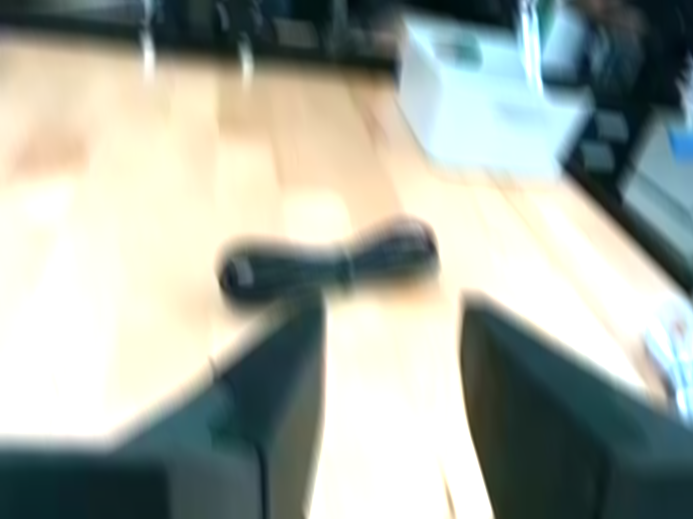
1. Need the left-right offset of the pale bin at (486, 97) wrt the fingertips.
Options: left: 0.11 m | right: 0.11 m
right: 0.11 m
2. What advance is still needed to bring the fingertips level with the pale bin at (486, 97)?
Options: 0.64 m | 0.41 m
0.41 m
